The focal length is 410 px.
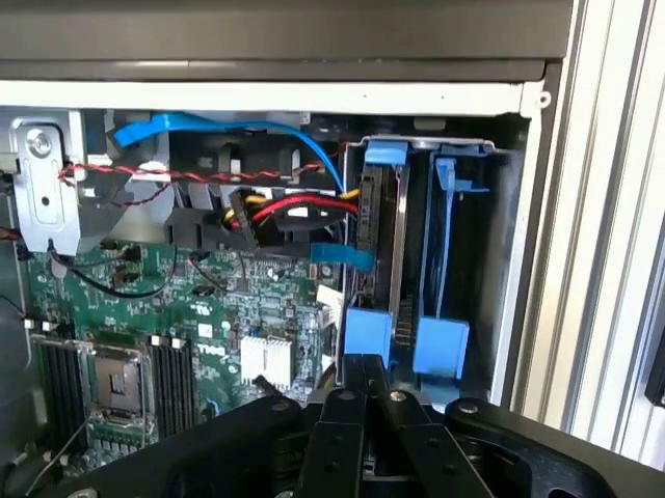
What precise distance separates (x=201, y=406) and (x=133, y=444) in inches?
3.76

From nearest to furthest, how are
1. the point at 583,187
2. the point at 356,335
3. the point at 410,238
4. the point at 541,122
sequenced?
the point at 541,122 < the point at 356,335 < the point at 410,238 < the point at 583,187

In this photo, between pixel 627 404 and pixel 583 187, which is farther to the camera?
pixel 627 404

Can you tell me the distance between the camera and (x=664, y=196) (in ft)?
0.954

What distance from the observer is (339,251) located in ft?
0.551

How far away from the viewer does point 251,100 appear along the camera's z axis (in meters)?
0.161

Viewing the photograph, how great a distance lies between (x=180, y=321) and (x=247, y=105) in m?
0.264

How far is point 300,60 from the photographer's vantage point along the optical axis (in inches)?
6.05

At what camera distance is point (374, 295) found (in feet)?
0.617

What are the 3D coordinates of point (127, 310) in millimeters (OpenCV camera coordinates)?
(-193, 54, 382)

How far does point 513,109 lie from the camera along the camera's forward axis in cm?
14.3

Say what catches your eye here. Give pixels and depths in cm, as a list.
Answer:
- disk [381,244]: 18.2 cm

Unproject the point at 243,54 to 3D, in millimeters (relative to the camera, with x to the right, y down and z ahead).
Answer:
(-34, -77, 156)

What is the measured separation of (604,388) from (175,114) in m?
0.368

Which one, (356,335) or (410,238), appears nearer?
(356,335)

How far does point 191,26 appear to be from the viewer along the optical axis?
0.519ft

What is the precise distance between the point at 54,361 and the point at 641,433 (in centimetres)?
53.9

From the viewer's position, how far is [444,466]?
7.7cm
